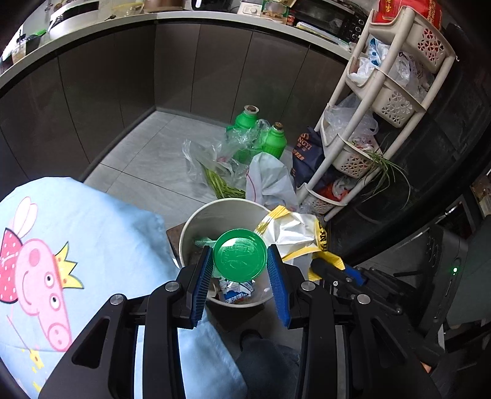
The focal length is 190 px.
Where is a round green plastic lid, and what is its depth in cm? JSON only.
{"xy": [239, 251], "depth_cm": 12.3}
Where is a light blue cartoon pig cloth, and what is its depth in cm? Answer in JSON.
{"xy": [87, 226], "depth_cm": 17.0}
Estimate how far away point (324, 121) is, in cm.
73.4
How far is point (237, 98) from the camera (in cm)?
102.1
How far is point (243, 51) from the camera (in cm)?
76.0
